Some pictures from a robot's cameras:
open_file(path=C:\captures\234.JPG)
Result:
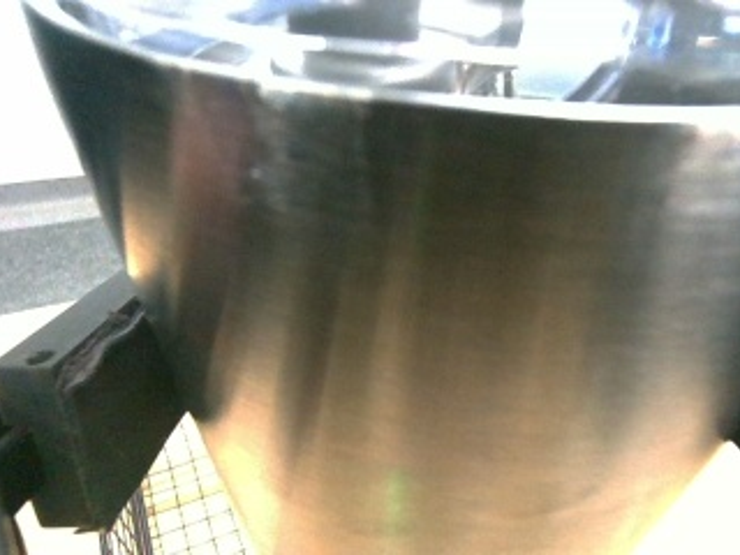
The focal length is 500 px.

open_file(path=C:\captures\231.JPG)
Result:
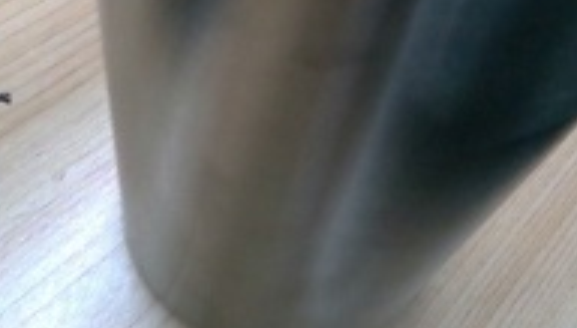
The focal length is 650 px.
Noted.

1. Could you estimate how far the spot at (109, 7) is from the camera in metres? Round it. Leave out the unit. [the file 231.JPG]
0.1
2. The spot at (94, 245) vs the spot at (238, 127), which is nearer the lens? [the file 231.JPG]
spot at (238, 127)
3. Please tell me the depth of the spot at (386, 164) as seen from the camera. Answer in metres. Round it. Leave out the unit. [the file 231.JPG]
0.1
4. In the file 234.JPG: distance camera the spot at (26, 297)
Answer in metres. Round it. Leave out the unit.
1.2
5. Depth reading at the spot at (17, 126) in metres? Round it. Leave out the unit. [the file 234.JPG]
1.4
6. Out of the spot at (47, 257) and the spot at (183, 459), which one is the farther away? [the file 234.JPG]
spot at (47, 257)
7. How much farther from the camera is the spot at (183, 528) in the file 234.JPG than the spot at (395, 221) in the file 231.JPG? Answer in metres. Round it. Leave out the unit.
0.2
